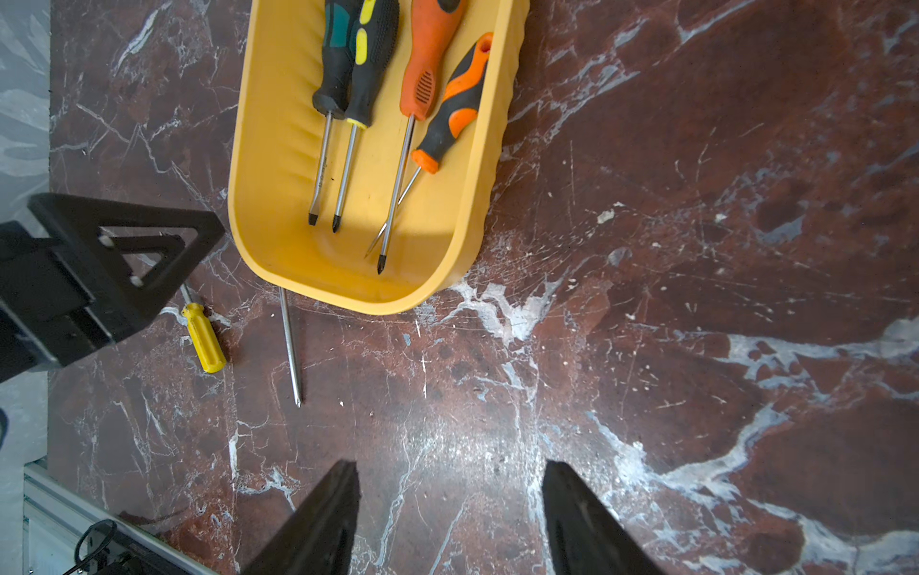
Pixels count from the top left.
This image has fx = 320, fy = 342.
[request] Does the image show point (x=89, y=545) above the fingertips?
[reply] No.
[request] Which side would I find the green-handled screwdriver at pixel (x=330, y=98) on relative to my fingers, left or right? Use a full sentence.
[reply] Compared with the jaws, the green-handled screwdriver at pixel (x=330, y=98) is off to the left.
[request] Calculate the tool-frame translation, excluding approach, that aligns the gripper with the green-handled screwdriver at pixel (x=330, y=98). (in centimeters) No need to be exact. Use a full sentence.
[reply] The sideways and vertical offset from the gripper's axis to the green-handled screwdriver at pixel (x=330, y=98) is 8 cm left and 10 cm up.
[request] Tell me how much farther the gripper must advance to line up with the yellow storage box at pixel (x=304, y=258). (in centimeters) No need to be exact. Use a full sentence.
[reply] The axial distance from the jaws to the yellow storage box at pixel (x=304, y=258) is 15 cm.
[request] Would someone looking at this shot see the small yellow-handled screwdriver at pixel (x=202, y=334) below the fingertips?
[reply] No.
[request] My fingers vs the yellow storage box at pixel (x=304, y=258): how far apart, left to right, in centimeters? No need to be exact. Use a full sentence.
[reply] Relative to the jaws, the side-to-side position of the yellow storage box at pixel (x=304, y=258) is 10 cm left.
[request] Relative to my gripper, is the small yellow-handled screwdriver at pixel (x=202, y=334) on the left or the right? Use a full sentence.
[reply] From the hand's current position, the small yellow-handled screwdriver at pixel (x=202, y=334) is to the left.
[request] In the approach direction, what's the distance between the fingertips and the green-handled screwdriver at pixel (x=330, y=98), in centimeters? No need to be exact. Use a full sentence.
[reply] Only counting the approach direction, the green-handled screwdriver at pixel (x=330, y=98) is forward of the fingertip plane by 19 cm.
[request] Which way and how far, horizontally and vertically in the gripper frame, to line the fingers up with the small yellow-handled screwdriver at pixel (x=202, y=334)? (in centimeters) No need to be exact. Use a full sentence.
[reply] To center the small yellow-handled screwdriver at pixel (x=202, y=334) on the tool axis, the gripper moves 23 cm left and 8 cm down.
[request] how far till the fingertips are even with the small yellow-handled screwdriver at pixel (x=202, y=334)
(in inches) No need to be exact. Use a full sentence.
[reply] For the fingertips to be even with the small yellow-handled screwdriver at pixel (x=202, y=334), the arm must advance 7 in.
